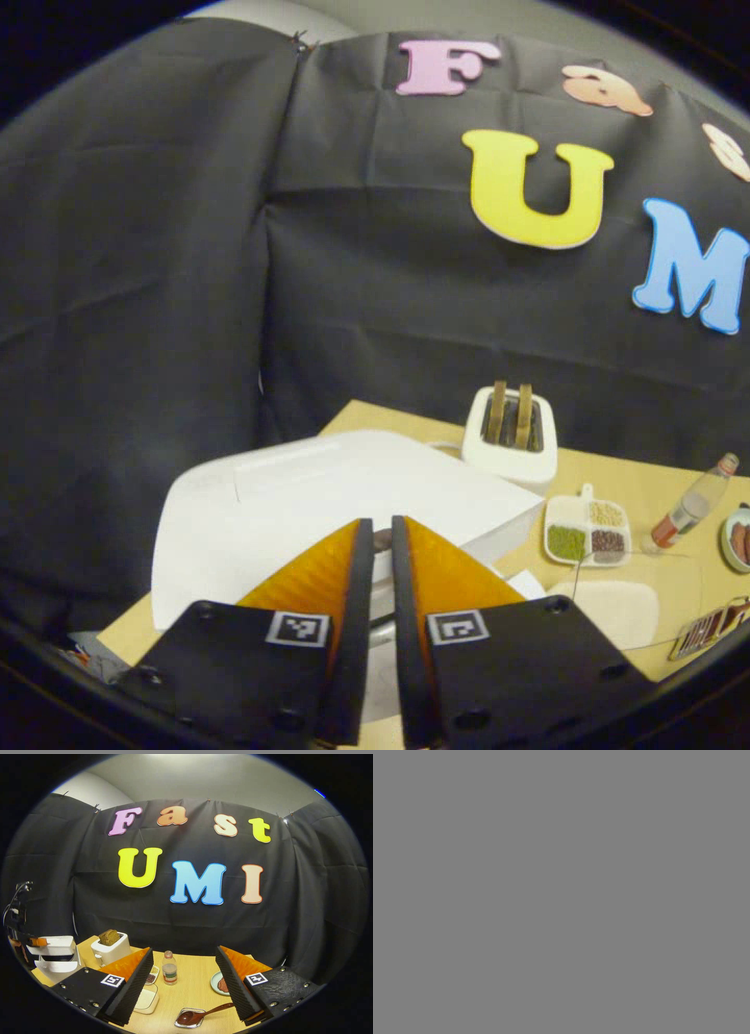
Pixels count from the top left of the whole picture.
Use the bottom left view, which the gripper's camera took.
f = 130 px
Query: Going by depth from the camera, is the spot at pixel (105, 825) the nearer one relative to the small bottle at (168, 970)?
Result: no
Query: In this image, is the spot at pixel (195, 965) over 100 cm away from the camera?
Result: no
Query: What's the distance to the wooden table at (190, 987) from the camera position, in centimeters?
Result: Maybe 42.0 cm.
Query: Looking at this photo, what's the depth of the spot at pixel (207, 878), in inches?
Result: Maybe 33.1 in.
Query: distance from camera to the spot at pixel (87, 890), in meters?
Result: The camera is 0.766 m from the spot at pixel (87, 890).
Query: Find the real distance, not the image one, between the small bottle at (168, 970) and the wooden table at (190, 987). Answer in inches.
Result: About 6.4 in apart.
